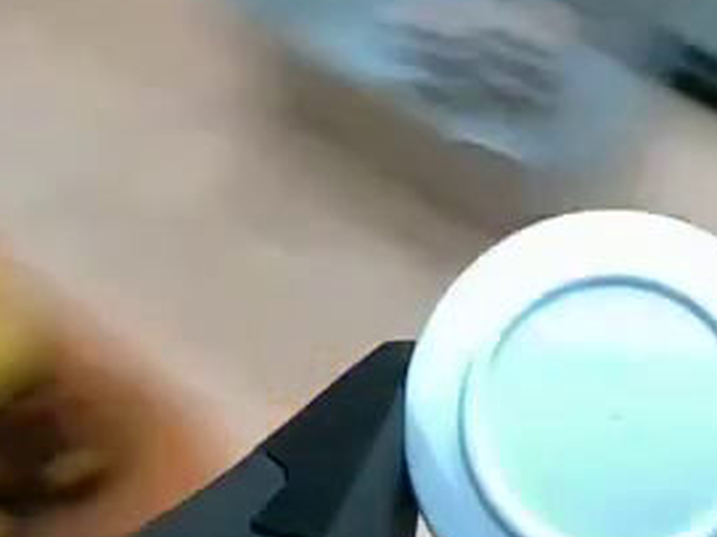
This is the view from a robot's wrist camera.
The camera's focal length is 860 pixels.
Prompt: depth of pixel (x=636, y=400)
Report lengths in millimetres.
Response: The estimated depth of pixel (x=636, y=400) from the camera is 84 millimeters.

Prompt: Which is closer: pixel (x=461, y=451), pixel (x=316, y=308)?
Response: Between pixel (x=316, y=308) and pixel (x=461, y=451), the nearer to the camera turns out to be pixel (x=461, y=451).

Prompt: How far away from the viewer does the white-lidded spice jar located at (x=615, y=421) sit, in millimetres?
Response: From the viewpoint of this photo, the white-lidded spice jar located at (x=615, y=421) is 84 millimeters away.

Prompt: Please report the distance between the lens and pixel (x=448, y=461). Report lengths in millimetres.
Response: Pixel (x=448, y=461) has a depth from the camera of 87 millimeters.

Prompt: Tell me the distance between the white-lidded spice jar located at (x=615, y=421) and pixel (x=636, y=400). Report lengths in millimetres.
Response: The actual distance between the white-lidded spice jar located at (x=615, y=421) and pixel (x=636, y=400) is close to 3 millimeters.

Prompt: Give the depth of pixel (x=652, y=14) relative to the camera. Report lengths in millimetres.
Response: The z-distance from the camera to pixel (x=652, y=14) is 391 millimeters.

